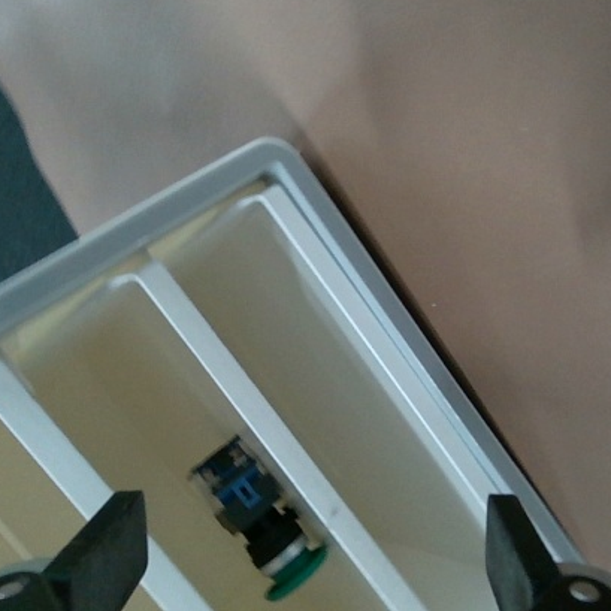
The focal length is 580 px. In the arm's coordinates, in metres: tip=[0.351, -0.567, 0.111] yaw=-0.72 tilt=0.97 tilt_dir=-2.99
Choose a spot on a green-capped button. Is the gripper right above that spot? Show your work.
Green-capped button: pixel (256, 526)
Spot straight below the gripper: (535, 305)
Offset right in the image ≈ -0.058 m
Offset up in the image ≈ -0.100 m
Image right, in the arm's axes = (cos(yaw), sin(yaw)) = (cos(-0.72), sin(-0.72)) = (0.752, -0.659)
Image up, in the arm's axes = (-sin(yaw), cos(yaw)) = (0.659, 0.752)
Move = offset right × image right + offset up × image up = -0.058 × (0.752, -0.659) + (-0.100) × (0.659, 0.752) = (-0.110, -0.037) m
Target = tip + move = (0.351, -0.567) + (-0.110, -0.037) = (0.241, -0.604) m
Distance to move = √((-0.110)² + (-0.037)²) = 0.116 m
Lined up (within 0.02 m)? 0.116 ≥ 0.02, so no
